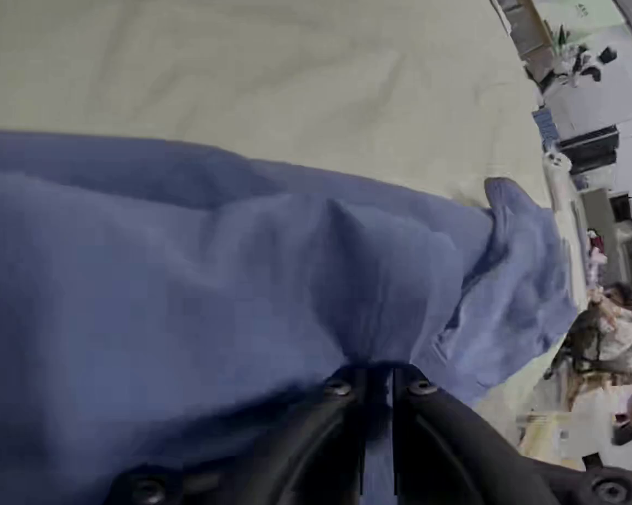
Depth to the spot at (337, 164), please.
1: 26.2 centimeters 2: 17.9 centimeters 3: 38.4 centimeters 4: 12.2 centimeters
4: 12.2 centimeters
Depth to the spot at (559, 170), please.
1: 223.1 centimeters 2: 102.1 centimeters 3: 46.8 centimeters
3: 46.8 centimeters
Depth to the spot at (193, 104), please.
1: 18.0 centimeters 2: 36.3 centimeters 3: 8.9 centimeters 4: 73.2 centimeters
3: 8.9 centimeters
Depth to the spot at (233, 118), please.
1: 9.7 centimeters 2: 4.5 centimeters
1: 9.7 centimeters
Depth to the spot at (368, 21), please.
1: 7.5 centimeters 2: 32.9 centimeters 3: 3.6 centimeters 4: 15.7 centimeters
4: 15.7 centimeters
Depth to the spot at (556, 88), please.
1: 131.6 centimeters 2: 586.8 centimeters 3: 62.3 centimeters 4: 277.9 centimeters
4: 277.9 centimeters
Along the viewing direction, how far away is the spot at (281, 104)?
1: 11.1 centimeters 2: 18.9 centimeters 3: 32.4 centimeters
1: 11.1 centimeters
